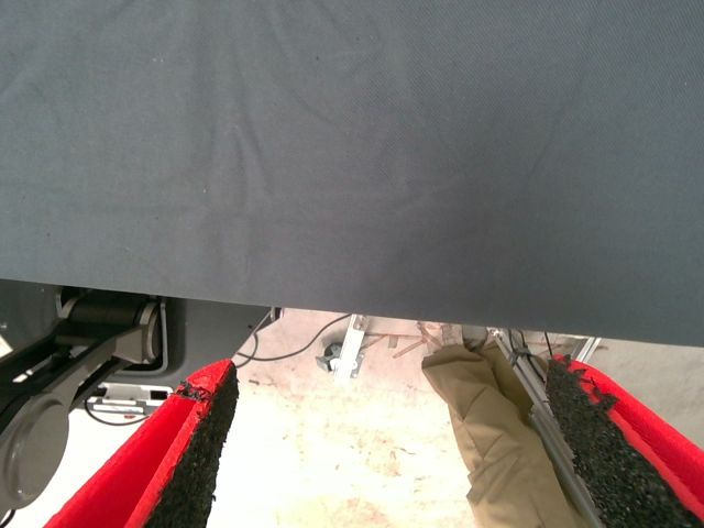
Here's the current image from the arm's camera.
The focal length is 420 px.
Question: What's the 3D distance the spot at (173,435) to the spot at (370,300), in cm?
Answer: 17.8 cm

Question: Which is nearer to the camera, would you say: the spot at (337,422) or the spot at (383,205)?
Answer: The spot at (383,205)

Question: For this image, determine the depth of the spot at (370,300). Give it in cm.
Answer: 24.5 cm

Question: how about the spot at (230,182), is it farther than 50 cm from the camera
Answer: No

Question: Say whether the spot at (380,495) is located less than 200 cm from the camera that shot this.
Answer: Yes

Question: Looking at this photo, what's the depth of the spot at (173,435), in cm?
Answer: 7.1 cm

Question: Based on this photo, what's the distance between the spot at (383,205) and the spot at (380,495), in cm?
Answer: 148.0 cm

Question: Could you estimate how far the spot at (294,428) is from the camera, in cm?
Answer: 131.7 cm

